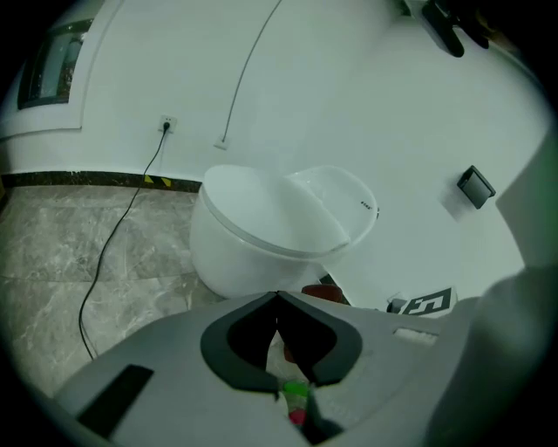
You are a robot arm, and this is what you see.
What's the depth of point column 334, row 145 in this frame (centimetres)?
~83.0 centimetres
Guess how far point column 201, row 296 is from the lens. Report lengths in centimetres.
~44.0 centimetres
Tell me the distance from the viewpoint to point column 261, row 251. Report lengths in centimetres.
~23.0 centimetres
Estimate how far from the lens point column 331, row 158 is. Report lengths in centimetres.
~85.4 centimetres
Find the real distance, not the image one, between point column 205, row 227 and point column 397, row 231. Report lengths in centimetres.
~88.1 centimetres
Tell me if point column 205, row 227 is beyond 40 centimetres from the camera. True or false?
False
